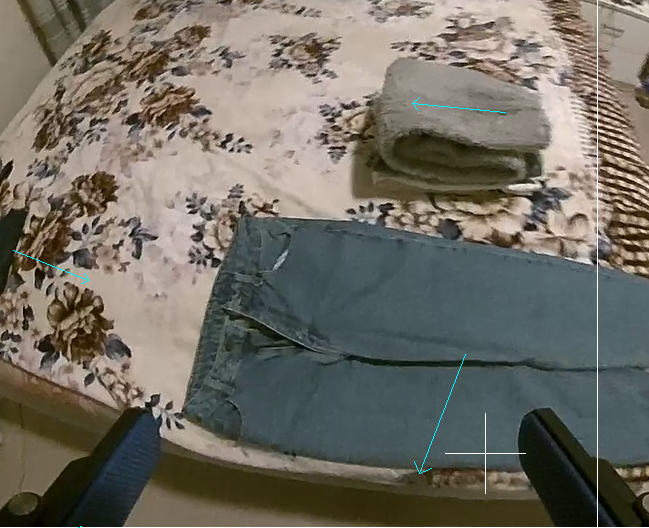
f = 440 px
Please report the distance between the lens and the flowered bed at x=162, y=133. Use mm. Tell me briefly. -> 874 mm.
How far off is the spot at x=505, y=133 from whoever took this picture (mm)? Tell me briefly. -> Roughly 614 mm.
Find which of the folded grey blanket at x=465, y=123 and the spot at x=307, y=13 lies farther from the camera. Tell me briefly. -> The farther one is the spot at x=307, y=13.
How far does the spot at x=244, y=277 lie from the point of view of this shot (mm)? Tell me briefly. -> I'd estimate 684 mm.
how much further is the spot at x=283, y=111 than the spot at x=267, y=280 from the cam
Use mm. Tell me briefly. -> The gap is 197 mm.
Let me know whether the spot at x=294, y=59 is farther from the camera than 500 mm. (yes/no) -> yes
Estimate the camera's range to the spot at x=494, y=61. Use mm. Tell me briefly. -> It's roughly 936 mm from the lens.
